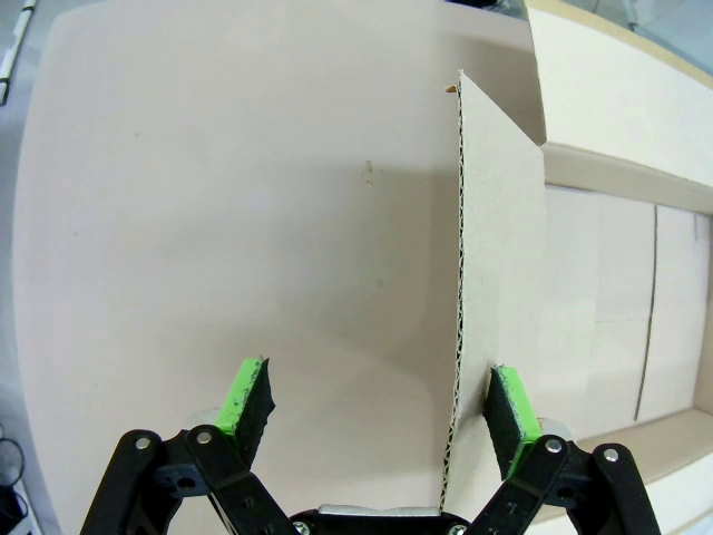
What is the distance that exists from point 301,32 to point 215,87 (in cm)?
8.6

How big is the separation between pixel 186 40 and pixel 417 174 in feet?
0.758

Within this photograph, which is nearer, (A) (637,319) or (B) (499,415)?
(B) (499,415)

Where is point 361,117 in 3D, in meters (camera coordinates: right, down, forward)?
(0.004, -0.125, 0.308)

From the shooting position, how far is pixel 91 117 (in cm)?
27.8

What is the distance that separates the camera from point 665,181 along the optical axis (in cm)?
24.8

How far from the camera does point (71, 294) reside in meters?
0.282

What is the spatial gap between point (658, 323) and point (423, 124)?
12.84 inches

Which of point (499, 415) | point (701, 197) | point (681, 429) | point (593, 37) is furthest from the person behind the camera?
point (681, 429)

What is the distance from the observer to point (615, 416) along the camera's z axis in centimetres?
34.6

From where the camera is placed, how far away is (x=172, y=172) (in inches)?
11.43

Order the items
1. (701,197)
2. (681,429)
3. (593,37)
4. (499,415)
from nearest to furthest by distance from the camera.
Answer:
(499,415) → (593,37) → (701,197) → (681,429)

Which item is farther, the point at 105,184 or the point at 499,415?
the point at 105,184

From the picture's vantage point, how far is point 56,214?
0.908ft

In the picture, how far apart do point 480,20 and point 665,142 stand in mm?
203

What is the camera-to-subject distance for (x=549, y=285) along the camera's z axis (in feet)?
1.053

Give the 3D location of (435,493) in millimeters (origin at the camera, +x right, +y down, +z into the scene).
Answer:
(72, 200, 327)

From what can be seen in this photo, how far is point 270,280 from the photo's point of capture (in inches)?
11.94

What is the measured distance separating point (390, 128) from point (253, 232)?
136 millimetres

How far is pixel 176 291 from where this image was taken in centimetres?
29.4

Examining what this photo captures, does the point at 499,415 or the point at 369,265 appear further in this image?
the point at 369,265

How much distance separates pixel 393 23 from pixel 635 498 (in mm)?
365

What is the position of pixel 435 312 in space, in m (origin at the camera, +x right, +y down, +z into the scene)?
(0.063, 0.032, 0.320)
